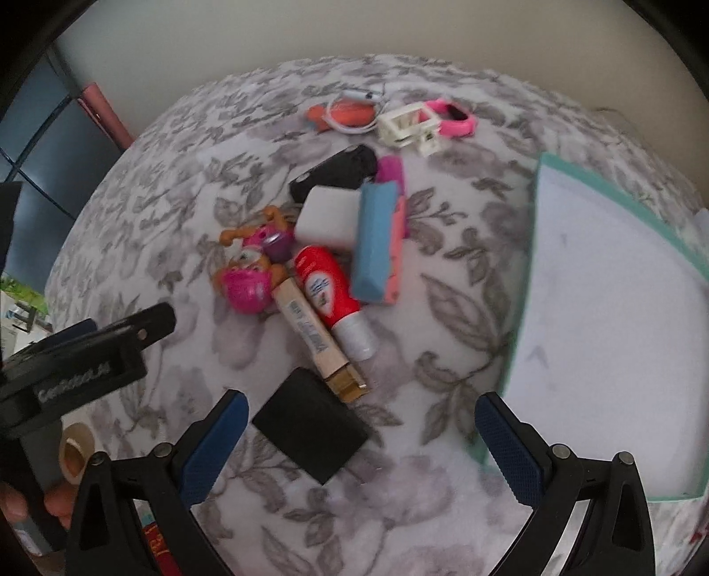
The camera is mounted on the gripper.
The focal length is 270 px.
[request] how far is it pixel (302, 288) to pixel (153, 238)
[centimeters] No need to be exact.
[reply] 22cm
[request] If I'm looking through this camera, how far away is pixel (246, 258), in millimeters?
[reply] 160mm
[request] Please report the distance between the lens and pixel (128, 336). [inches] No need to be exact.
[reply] 3in
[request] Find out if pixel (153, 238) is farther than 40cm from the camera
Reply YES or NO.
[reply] NO
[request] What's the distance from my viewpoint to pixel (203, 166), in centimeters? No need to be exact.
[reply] 26cm
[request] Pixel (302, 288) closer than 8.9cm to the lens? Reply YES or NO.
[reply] NO
